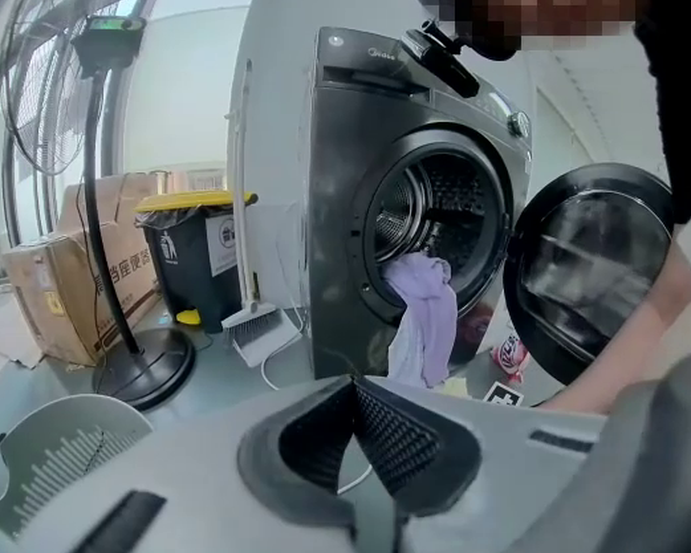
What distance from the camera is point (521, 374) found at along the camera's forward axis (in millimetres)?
561

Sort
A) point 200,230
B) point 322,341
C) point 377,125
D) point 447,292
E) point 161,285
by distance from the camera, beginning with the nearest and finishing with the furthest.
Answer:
point 377,125, point 322,341, point 447,292, point 200,230, point 161,285

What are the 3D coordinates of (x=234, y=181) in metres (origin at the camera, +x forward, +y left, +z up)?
(0.546, 0.345, 0.298)

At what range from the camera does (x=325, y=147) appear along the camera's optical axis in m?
0.27

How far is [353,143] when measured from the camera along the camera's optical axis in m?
0.28

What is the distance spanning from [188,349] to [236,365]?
197 mm

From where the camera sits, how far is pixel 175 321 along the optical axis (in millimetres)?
724

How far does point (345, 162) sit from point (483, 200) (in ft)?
1.33

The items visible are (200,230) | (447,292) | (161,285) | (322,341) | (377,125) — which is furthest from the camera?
(161,285)

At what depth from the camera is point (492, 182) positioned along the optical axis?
386mm

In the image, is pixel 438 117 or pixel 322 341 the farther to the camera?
pixel 322 341

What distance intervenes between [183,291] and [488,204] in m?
1.07

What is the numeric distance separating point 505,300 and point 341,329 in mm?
447

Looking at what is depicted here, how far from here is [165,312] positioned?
0.78 m

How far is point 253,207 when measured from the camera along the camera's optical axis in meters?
0.75

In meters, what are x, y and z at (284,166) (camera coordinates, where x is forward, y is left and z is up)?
(0.879, 0.293, 0.531)

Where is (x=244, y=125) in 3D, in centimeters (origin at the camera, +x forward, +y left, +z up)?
(47.7, 29.7, 44.8)

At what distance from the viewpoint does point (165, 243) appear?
585mm

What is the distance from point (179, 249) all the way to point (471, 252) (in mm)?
963

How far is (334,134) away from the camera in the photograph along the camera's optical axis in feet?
0.88

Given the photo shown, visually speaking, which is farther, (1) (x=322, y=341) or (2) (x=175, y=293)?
(2) (x=175, y=293)

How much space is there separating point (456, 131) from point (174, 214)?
2.517 ft
